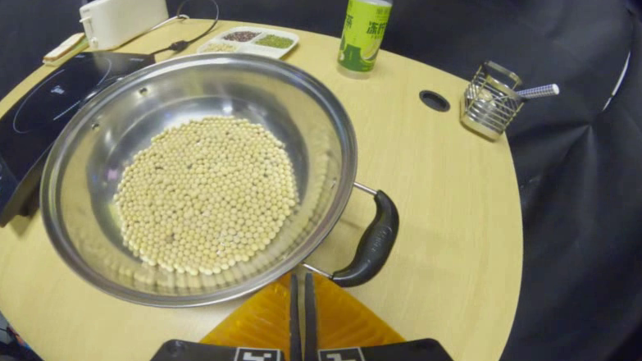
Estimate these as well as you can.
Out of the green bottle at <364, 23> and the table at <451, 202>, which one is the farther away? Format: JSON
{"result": "green bottle"}
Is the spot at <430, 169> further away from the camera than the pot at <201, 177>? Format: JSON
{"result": true}
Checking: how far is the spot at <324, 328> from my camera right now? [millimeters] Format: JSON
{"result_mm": 93}
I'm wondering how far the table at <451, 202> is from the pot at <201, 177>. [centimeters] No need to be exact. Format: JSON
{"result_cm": 26}
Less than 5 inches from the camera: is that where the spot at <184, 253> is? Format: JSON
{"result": false}
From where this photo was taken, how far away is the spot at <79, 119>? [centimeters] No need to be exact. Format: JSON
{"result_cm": 17}
